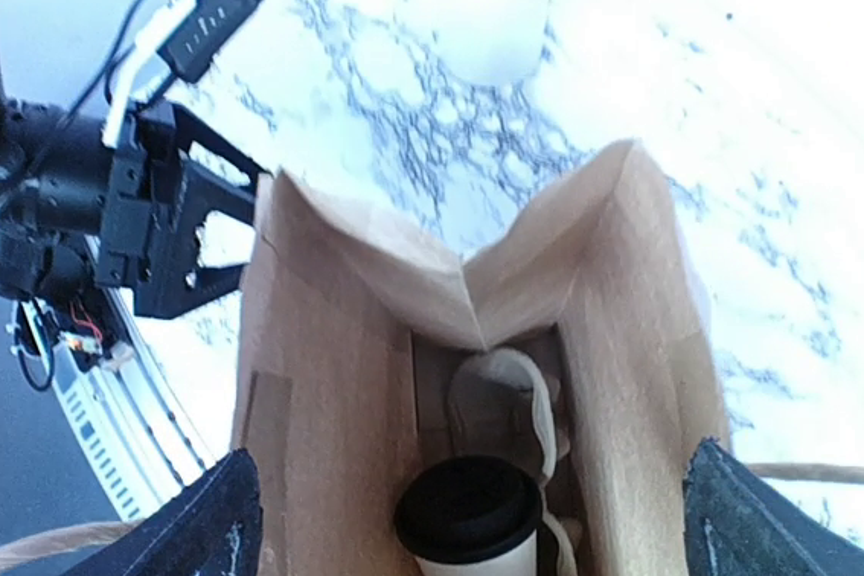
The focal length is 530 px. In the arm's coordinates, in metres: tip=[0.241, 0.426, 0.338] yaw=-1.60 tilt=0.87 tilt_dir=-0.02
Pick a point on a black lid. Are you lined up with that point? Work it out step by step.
Black lid: pixel (471, 508)
Spot straight below the gripper: (475, 453)
Offset right in the image: about -0.003 m
Offset up in the image: about -0.032 m
Image right, in the arm's axes = (cos(yaw), sin(yaw)) = (cos(-1.60), sin(-1.60)) = (-0.029, -1.000)
Image up, in the arm's axes = (-sin(yaw), cos(yaw)) = (1.000, -0.029)
Move = offset right * image right + offset up * image up = -0.003 * (-0.029, -1.000) + (-0.032) * (1.000, -0.029) = (-0.032, 0.004) m
New position = tip + move = (0.241, 0.426) + (-0.032, 0.004) = (0.209, 0.430) m
Length of the move = sqrt((-0.032)^2 + 0.004^2) = 0.032 m
Lined up (within 0.02 m)? 0.032 >= 0.02, so no
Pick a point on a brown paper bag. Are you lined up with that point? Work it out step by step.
Brown paper bag: pixel (363, 313)
Spot straight below the gripper: (475, 453)
Offset right in the image: about -0.052 m
Offset up in the image: about 0.068 m
Image right, in the arm's axes = (cos(yaw), sin(yaw)) = (cos(-1.60), sin(-1.60)) = (-0.029, -1.000)
Image up, in the arm's axes = (-sin(yaw), cos(yaw)) = (1.000, -0.029)
Move = offset right * image right + offset up * image up = -0.052 * (-0.029, -1.000) + 0.068 * (1.000, -0.029) = (0.070, 0.050) m
New position = tip + move = (0.241, 0.426) + (0.070, 0.050) = (0.311, 0.476) m
Length of the move = sqrt(0.070^2 + 0.050^2) = 0.086 m
Lined up (within 0.02 m)? 0.086 >= 0.02, so no
